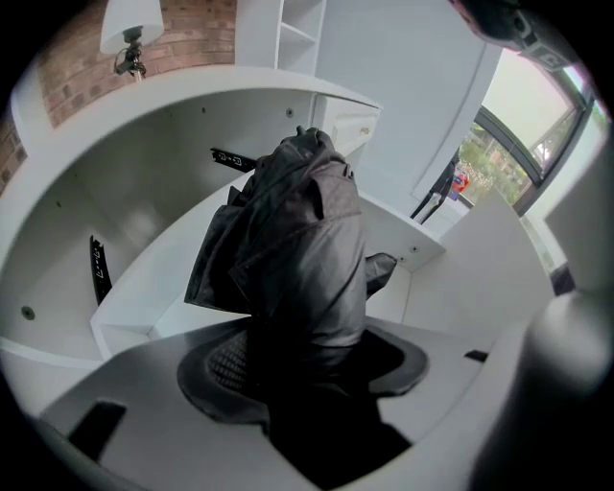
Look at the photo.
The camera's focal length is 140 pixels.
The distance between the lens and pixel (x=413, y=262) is 0.220 m.
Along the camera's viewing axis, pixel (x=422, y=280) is 0.196 m out.
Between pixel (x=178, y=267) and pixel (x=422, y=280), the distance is 0.356 m.
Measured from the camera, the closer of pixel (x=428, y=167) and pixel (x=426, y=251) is pixel (x=426, y=251).
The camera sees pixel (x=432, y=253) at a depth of 0.189 m.
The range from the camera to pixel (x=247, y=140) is 0.269 m.
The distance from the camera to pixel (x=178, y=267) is 0.144 m.
